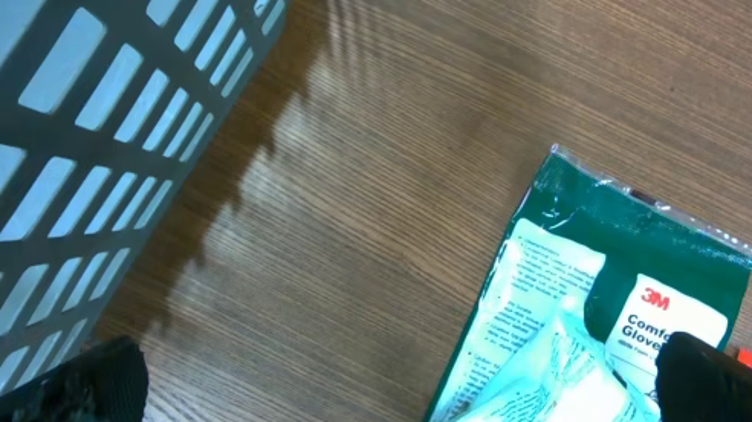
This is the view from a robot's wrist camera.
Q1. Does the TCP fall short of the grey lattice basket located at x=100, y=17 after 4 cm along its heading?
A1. yes

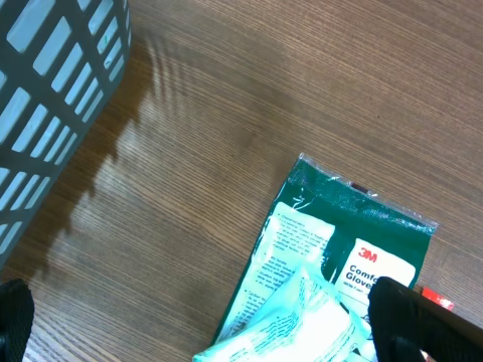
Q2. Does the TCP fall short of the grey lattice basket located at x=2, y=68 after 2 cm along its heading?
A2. yes

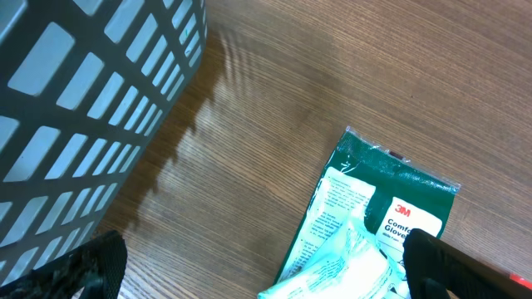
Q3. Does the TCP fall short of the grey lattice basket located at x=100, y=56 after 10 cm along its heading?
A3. no

